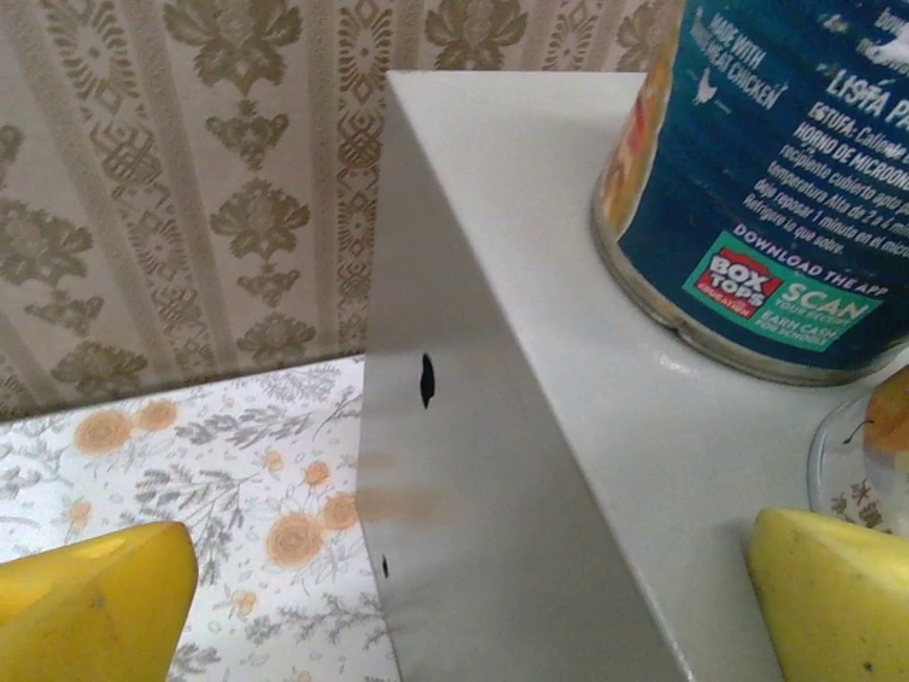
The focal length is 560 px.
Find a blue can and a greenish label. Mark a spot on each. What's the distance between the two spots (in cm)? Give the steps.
Blue can: pixel (753, 198), depth ≈ 9.7 cm
Greenish label: pixel (781, 301), depth ≈ 10.5 cm
Difference across the image ≈ 2.0 cm
Depth difference = 10.5 − 9.7 = 0.8 cm
Straight-line distance = √(difference across the image² + depth difference²) = √(2.0² + 0.8²) = 2.2 cm
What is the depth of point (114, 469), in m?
0.427
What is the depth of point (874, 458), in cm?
9.3
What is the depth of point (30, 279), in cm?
36.7
